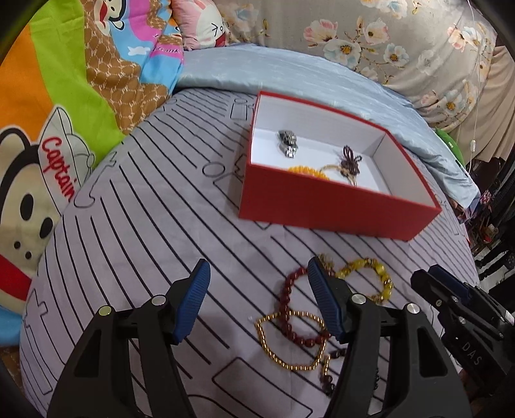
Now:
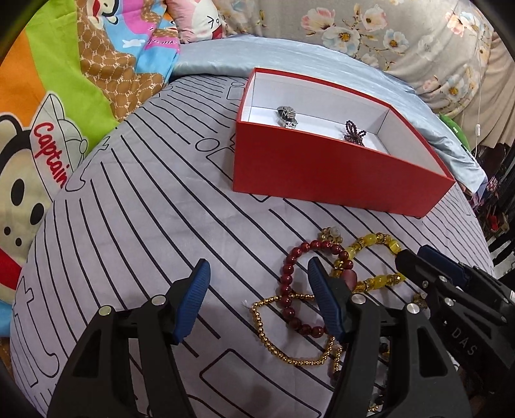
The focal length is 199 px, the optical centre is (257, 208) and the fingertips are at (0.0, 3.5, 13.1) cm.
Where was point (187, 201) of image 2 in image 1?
[196, 227]
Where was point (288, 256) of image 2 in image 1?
[286, 279]
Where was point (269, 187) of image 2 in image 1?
[271, 215]
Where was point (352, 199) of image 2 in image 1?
[345, 226]
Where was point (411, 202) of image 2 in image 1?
[399, 228]
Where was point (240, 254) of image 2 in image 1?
[245, 276]
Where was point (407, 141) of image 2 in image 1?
[401, 167]
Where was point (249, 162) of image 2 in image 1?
[255, 193]
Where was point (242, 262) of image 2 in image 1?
[247, 283]
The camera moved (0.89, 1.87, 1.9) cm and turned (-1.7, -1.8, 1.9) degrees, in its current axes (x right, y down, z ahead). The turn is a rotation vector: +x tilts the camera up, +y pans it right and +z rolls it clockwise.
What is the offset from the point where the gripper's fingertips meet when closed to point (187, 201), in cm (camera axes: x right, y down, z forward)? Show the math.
Same point in image 1: (196, 227)
Lens distortion: small
With the camera's turn undone = (196, 227) rotated by (1.7, 1.8, -1.9) degrees = (203, 223)
Shift in y = 223 − 201 = 22 px
Pixels from centre = 223 − 208 = 15 px
Depth = (focal length × move down − pixels from centre × move ahead) ÷ shift = (199 × 1.87 − 15 × 1.9) ÷ 22 = (372.13 − 28.5) ÷ 22 = 343.63 ÷ 22 = 15.6 cm
Right of the camera ≈ -5.8 cm
Down from the camera ≈ -0.6 cm
From the fingertips = (right, down, depth) − fingertips = (-5.8, -0.6, 15.6) − (0.0, 3.5, 13.1) = (-5.8, -4.1, 2.5) cm
Between the fingers? no
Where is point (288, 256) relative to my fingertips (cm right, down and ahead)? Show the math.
Same point in image 1: (286, 279)
Lens distortion: too large to triangulate
Depth ≈ 13.3 cm
Right of the camera = (x − centre x) × depth ÷ focal length = (288 − 257) × 13.3 ÷ 199 = 2.1 cm
Down from the camera = (y − centre y) × depth ÷ focal length = (256 − 208) × 13.3 ÷ 199 = 3.2 cm
From the fingertips = (right, down, depth) − fingertips = (2.1, 3.2, 13.3) − (0.0, 3.5, 13.1) = (2.1, -0.3, 0.2) cm
Between the fingers? maybe
